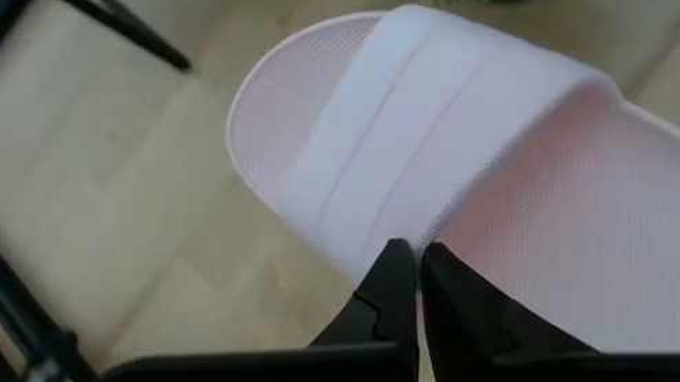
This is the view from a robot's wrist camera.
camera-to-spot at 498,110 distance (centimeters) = 10.5
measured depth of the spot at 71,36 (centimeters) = 43.3
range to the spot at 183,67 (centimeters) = 38.2
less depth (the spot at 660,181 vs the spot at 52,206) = spot at 660,181
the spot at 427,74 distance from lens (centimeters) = 12.0
